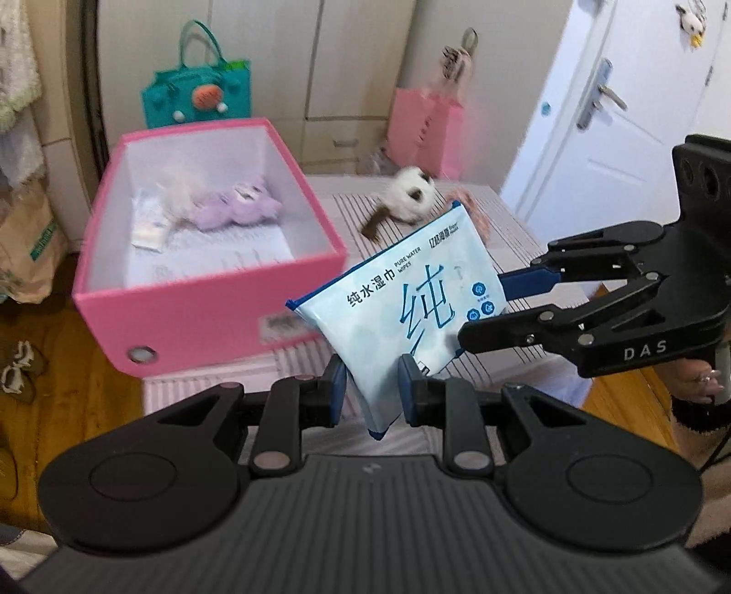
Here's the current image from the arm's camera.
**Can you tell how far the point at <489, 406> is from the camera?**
~8.9 centimeters

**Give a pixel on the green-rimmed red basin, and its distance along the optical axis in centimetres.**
not in view

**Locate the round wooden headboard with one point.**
no round wooden headboard visible

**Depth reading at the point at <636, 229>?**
~17.6 centimeters

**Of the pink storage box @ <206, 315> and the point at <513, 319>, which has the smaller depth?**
the point at <513, 319>

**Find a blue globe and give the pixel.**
can't see any blue globe

